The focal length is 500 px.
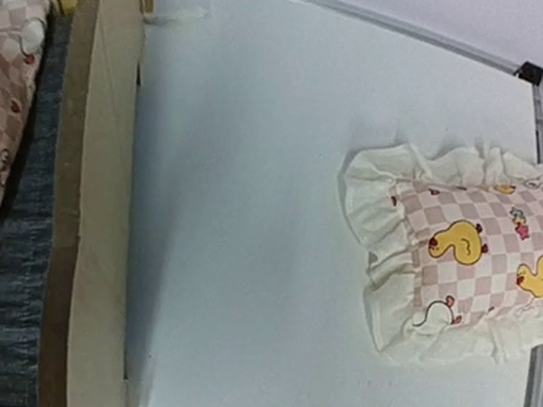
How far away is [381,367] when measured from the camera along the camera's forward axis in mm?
416

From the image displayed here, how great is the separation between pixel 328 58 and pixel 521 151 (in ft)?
0.803

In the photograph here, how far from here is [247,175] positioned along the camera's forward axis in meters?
0.445

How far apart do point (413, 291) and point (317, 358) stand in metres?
0.097

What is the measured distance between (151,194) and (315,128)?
0.549 feet

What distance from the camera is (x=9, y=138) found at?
1.000 ft

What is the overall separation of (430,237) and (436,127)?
15.4 centimetres

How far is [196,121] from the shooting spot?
0.451 m

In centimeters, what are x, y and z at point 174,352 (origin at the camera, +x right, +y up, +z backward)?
(-7.6, -12.0, -38.4)

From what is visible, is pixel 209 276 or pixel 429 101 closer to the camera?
pixel 209 276

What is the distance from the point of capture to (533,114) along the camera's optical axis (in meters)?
0.548

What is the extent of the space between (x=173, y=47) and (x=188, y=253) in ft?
0.682

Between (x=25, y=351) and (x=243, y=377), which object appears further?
(x=243, y=377)

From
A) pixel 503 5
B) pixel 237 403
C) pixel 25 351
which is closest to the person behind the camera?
pixel 25 351

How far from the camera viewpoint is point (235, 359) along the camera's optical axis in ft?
1.290

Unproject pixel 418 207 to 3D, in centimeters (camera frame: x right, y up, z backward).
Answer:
(12.7, -0.3, -41.9)

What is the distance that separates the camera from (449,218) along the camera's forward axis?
0.405 metres

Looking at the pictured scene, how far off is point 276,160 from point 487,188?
0.201m

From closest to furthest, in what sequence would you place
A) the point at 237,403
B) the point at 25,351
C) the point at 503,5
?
the point at 25,351 → the point at 237,403 → the point at 503,5

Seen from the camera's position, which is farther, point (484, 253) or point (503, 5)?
point (503, 5)

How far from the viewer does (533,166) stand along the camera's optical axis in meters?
0.477

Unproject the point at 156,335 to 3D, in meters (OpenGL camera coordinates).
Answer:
(-0.092, -0.106, -0.386)

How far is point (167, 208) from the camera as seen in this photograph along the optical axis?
420mm
